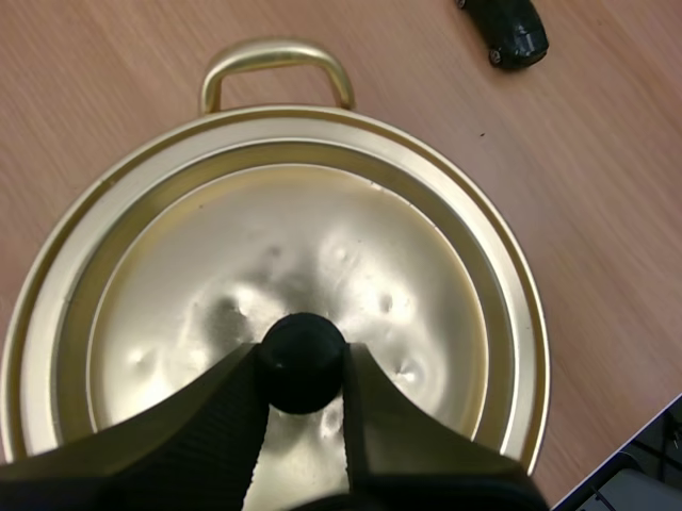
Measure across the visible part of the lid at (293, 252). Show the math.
Physical span ≈ 16.0 cm
Edge pixels: (43, 247), (522, 257)
Span in the image = √((522 - 43)² + (257 - 247)²) = 479 px
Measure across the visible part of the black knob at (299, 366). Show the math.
Physical span ≈ 2.9 cm
Edge pixels: (294, 413), (305, 313)
Span in the image = √((305 - 294)² + (413 - 313)²) = 101 px
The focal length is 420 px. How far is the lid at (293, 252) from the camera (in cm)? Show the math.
Depth = focal length · physical span / span in the image = 420 · 16.0 / 479 = 14.0 cm
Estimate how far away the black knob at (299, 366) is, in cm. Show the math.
Depth = focal length · physical span / span in the image = 420 · 2.9 / 101 = 12.1 cm
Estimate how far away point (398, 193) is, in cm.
15.2
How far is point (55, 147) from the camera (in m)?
0.210
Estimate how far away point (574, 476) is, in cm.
21.1
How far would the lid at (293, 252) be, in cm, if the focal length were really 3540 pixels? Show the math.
Depth = focal length · physical span / span in the image = 3540 · 16.0 / 479 = 118.2 cm
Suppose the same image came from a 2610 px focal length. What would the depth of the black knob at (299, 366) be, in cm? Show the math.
Depth = focal length · physical span / span in the image = 2610 · 2.9 / 101 = 74.9 cm
